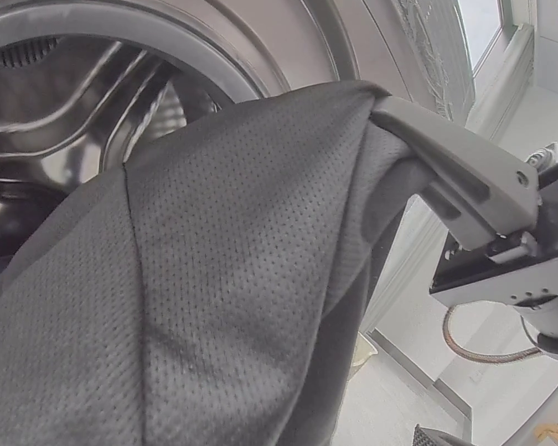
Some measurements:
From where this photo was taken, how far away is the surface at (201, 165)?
about 8.5 cm
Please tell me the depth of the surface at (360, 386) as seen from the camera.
about 138.9 cm
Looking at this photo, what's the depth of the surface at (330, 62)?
about 19.7 cm
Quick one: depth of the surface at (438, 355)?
about 174.0 cm
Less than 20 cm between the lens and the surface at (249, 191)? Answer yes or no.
yes
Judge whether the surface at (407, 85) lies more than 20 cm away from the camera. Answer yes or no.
yes
